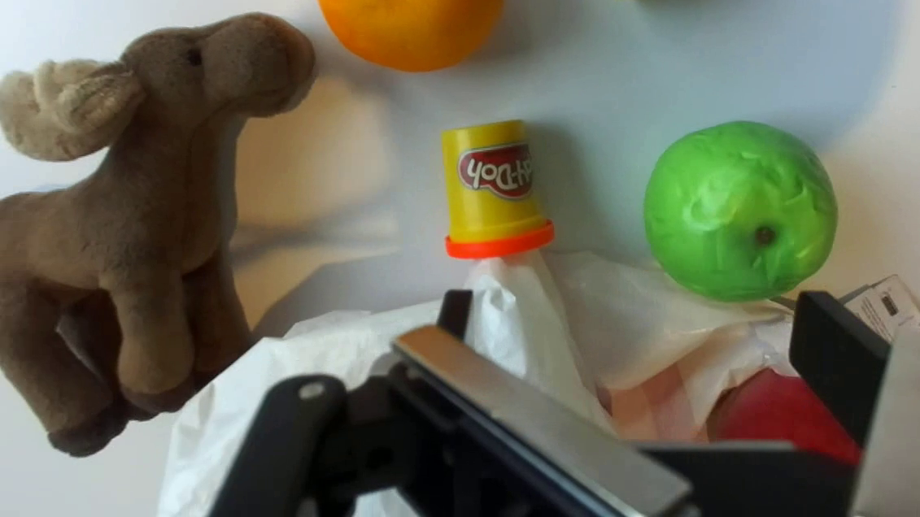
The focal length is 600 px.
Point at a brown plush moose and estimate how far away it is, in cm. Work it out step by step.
Pixel: (155, 200)
Edge pixels: (157, 30), (157, 414)
Apparent span = 414 − 30 = 384 px
Real span ≈ 17.5 cm
Depth = focal length × real span / apparent span = 600 × 17.5 / 384 = 27.3 cm
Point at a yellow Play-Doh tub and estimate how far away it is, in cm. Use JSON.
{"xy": [492, 184], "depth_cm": 25.1}
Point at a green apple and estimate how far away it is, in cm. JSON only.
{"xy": [740, 211], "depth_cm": 22.1}
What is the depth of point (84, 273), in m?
0.258
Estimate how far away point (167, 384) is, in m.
0.276
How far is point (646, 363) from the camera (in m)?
0.277
